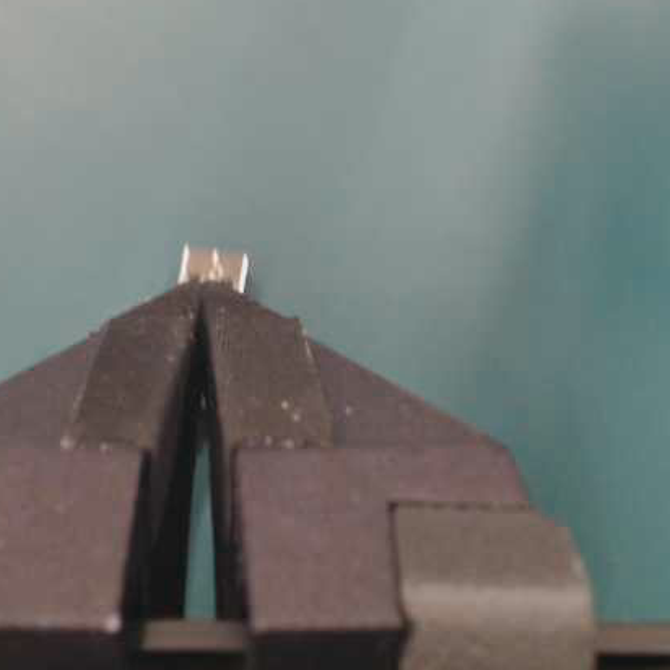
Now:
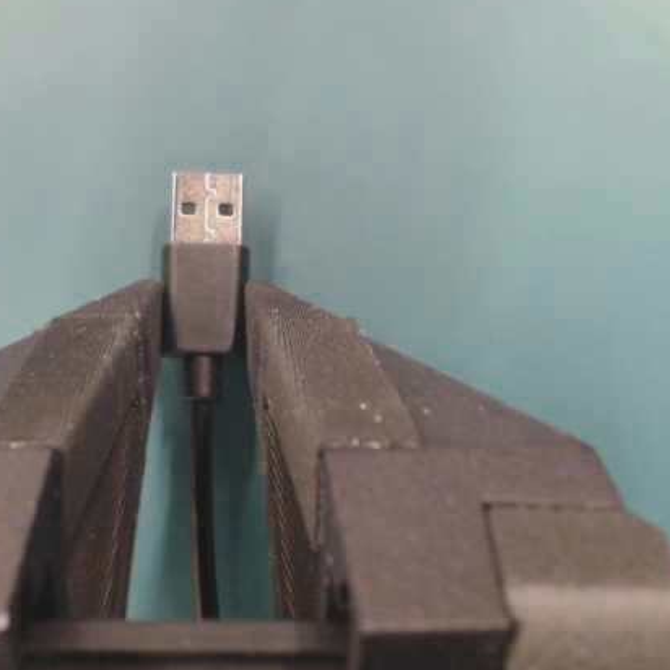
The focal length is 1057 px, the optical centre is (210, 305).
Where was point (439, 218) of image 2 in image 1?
[490, 321]
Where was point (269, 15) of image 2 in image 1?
[366, 123]
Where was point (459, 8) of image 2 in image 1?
[531, 151]
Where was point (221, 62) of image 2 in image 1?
[319, 153]
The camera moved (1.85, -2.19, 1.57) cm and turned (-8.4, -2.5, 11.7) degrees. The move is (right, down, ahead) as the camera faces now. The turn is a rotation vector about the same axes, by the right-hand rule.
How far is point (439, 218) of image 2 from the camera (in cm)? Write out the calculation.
In image 1: (490, 321)
Lens distortion: small
Without the rotation = (490, 321) rotated by (8.4, 2.5, -11.7) degrees = (525, 102)
Shift in y = 102 - 218 = -116 px
Pixels from centre = 102 - 305 = -203 px
Depth = (focal length × move down - pixels from centre × move ahead) / shift = (1057 × (-2.19) - (-203) × 1.57) / (-116) = (-2314.83 - (-318.71)) / (-116) = -1996.12 / (-116) = 17.2 cm
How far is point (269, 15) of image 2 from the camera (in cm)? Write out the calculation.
In image 1: (366, 123)
Lens distortion: small
Without the rotation = (366, 123) rotated by (8.4, 2.5, -11.7) degrees = (362, -77)
Shift in x = 362 - 269 = 93 px
Pixels from centre = 362 - 210 = 152 px
Depth = (focal length × move right - pixels from centre × move ahead) / shift = (1057 × 1.85 - 152 × 1.57) / 93 = (1955.45 - 238.64) / 93 = 1716.81 / 93 = 18.5 cm
